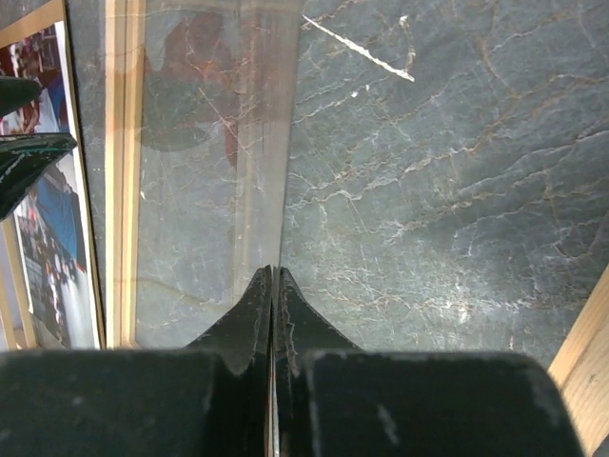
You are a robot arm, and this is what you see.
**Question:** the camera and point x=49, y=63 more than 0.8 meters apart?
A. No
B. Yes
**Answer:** A. No

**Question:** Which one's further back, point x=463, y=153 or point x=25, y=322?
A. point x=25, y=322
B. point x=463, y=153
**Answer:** A. point x=25, y=322

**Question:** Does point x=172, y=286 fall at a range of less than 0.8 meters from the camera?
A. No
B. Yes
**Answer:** B. Yes

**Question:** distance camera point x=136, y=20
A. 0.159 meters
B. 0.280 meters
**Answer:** B. 0.280 meters

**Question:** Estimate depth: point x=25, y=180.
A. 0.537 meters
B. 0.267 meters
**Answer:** B. 0.267 meters

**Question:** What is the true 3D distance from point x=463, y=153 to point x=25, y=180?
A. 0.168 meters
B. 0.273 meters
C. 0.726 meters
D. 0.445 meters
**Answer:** B. 0.273 meters

